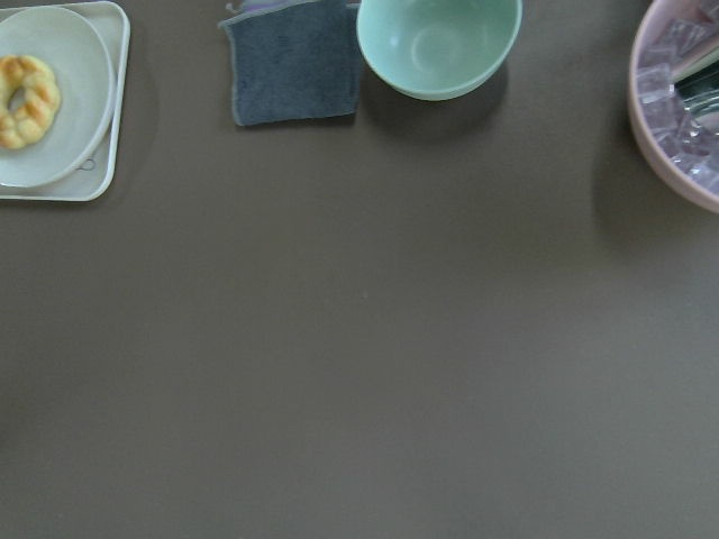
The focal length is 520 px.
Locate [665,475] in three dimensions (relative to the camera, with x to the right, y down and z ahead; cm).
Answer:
(23.5, 16.1, 40.0)

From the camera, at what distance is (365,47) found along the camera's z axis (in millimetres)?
444

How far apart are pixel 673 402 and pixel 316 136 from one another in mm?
381

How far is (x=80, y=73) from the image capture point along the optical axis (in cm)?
56.7

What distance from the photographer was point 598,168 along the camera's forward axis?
0.437 metres

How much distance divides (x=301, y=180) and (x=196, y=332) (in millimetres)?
180

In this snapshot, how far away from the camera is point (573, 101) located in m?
0.448

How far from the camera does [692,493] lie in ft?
1.293

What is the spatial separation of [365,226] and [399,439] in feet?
0.628

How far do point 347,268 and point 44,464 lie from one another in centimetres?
37.3

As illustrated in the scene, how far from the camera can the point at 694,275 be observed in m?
0.410

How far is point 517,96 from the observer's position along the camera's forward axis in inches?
18.11

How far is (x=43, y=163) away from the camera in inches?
22.16

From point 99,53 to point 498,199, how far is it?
1.457ft

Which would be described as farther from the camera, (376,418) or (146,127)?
(146,127)

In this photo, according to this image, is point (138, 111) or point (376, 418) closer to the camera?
point (376, 418)

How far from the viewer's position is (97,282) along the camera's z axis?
53.8cm

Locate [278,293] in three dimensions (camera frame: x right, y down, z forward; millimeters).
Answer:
(-78, 24, 491)

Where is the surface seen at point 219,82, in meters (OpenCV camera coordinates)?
(-0.144, -0.189, 0.530)

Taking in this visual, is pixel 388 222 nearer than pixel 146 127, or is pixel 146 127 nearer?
pixel 388 222

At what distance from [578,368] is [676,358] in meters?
0.074
